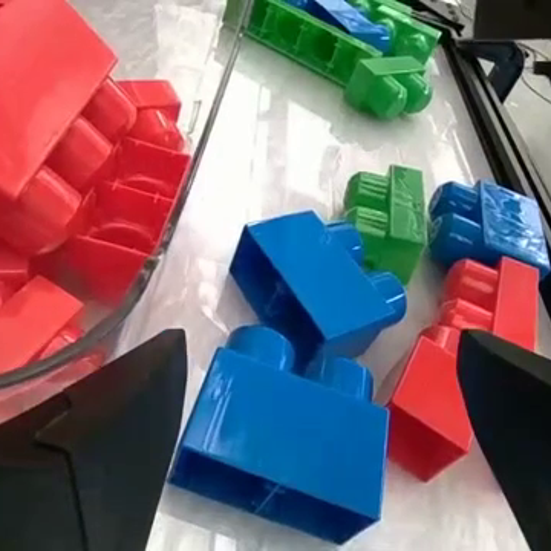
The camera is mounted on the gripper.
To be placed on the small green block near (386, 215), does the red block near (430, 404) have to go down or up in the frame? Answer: up
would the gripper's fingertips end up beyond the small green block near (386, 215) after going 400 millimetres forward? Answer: yep
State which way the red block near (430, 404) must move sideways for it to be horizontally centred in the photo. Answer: left
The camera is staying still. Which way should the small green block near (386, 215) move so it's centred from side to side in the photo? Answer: left
